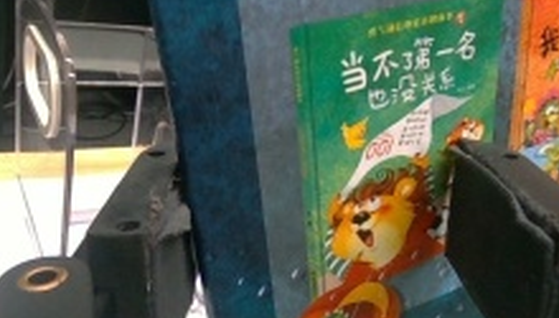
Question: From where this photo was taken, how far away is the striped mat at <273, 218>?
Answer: no striped mat in view

Question: How much distance separates the camera from the surface at <280, 222>?
Answer: 3.6 in

Question: Less than 8 in between the lens and the surface at <194, 260>? True or false?
Answer: true

Question: distance from camera to the book at <395, 100>?
Answer: 3.6 in

